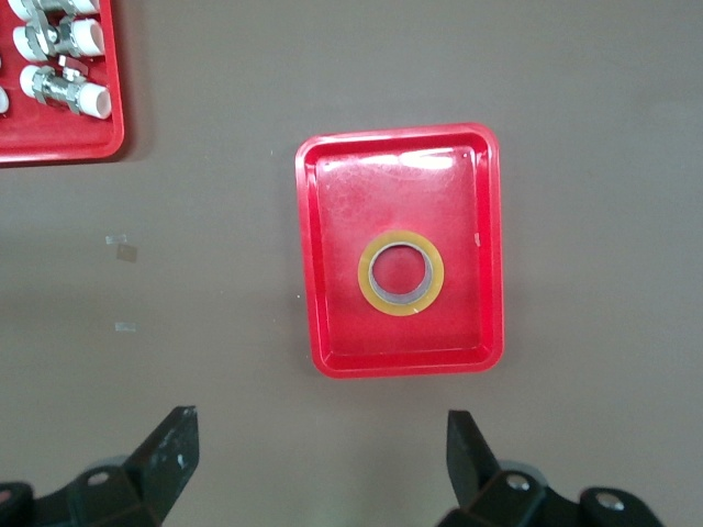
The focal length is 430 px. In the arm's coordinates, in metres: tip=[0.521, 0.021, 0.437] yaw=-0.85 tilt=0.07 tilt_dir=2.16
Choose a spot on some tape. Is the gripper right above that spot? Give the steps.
Tape: pixel (399, 304)
Going straight down, the gripper lands at: (363, 276)
Offset right in the image: about 0.049 m
Offset up in the image: about -0.039 m
Image right, in the arm's axes = (cos(yaw), sin(yaw)) = (cos(-0.85), sin(-0.85)) = (0.660, -0.751)
Image up, in the arm's axes = (-sin(yaw), cos(yaw)) = (0.751, 0.660)
Move = offset right * image right + offset up * image up = 0.049 * (0.660, -0.751) + (-0.039) * (0.751, 0.660) = (0.003, -0.063) m
Target = tip + move = (0.521, 0.021) + (0.003, -0.063) = (0.524, -0.042) m
Length of the move = sqrt(0.003^2 + (-0.063)^2) = 0.063 m
Lined up (within 0.02 m)? 0.063 >= 0.02, so no
